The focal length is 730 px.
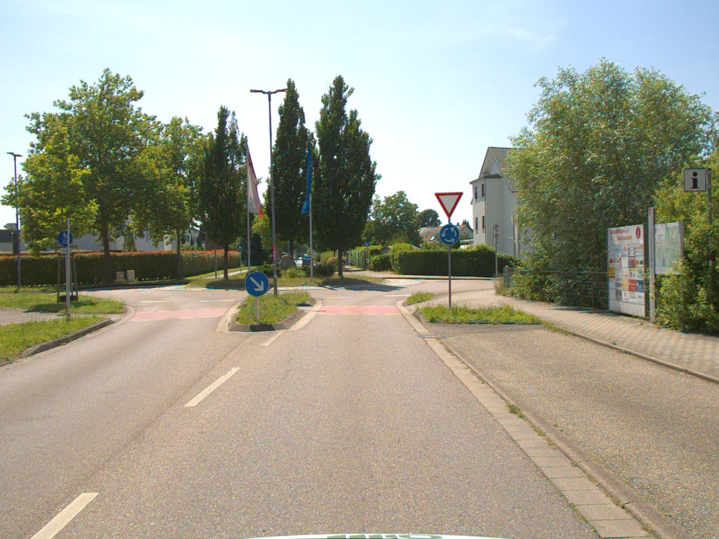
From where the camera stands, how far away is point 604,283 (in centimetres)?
2085

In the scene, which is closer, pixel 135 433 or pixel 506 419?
pixel 135 433

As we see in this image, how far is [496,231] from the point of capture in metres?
65.8

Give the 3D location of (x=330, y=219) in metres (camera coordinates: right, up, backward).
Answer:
(-1.70, 2.78, -42.25)

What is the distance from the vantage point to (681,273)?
14471 millimetres

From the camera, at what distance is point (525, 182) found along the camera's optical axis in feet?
75.4

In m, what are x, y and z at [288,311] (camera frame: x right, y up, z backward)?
(-1.96, -1.10, -19.93)

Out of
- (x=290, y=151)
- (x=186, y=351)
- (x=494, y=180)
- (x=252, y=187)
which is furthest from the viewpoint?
(x=494, y=180)

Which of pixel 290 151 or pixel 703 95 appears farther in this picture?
pixel 290 151

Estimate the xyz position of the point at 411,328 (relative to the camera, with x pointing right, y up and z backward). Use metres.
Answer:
(1.26, -1.36, -17.68)

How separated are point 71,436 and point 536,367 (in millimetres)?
6501

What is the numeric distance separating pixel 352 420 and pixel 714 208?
9430 mm

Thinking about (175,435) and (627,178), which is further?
(627,178)

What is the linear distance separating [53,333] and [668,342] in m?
12.8

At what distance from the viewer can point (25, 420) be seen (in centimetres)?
750

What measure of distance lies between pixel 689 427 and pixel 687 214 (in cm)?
1002

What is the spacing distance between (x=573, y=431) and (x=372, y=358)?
552 cm

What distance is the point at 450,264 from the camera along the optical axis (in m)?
59.0

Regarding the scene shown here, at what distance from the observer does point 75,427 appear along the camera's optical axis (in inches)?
275

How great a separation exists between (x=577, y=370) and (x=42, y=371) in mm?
8077

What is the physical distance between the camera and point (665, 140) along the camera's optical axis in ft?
64.8

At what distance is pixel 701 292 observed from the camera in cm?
1353

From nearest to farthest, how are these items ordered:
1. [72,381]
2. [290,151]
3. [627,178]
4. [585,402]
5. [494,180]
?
[585,402] < [72,381] < [627,178] < [290,151] < [494,180]
